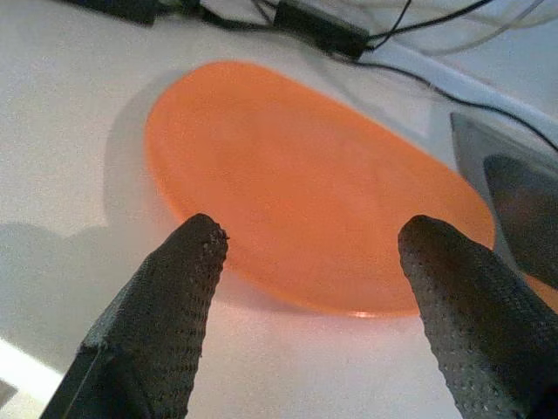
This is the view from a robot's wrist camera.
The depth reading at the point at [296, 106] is 0.29 metres.
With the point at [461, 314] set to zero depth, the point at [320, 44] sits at 0.40 metres.
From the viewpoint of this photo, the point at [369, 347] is 0.16 metres away.
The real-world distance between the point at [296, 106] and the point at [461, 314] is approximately 0.24 metres.
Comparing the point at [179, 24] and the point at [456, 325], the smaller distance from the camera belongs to the point at [456, 325].
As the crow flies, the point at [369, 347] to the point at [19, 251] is 0.15 metres.
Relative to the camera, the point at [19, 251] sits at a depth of 0.14 metres.
